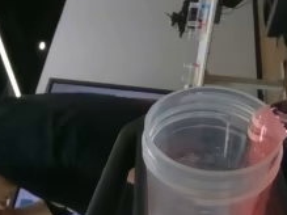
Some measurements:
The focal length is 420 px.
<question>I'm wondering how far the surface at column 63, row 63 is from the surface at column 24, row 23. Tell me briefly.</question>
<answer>Around 5.3 ft, point to point.</answer>
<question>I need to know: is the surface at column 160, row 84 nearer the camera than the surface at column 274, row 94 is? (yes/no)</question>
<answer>No</answer>
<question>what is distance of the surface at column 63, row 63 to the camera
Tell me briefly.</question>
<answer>It's roughly 13.3 ft from the lens.</answer>
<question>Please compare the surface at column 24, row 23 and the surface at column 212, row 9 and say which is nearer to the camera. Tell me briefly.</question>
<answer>The surface at column 212, row 9, by the look of it.</answer>
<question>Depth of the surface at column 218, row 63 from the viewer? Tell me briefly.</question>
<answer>14.1 ft, roughly.</answer>
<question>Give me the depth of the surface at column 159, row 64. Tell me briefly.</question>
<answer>The surface at column 159, row 64 sits about 13.3 ft away.</answer>
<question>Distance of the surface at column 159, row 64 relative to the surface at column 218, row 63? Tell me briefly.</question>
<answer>Close to 2.2 ft.</answer>
